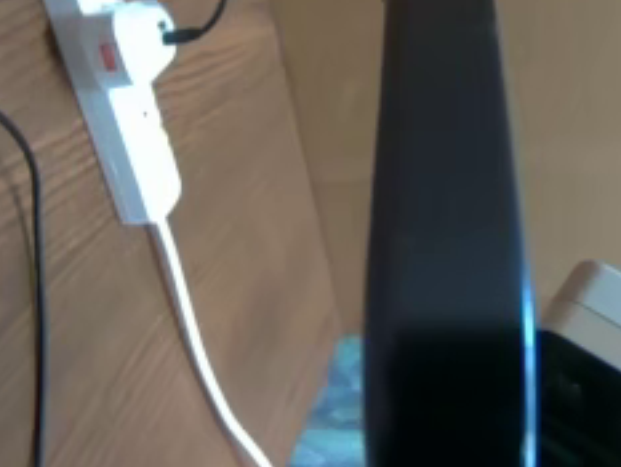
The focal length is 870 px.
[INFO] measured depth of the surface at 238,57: 34.0 inches.
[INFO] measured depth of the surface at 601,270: 7.8 inches.
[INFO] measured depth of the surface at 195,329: 28.1 inches.
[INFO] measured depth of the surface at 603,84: 35.4 inches.
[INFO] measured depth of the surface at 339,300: 43.6 inches.
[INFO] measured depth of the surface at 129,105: 24.2 inches.
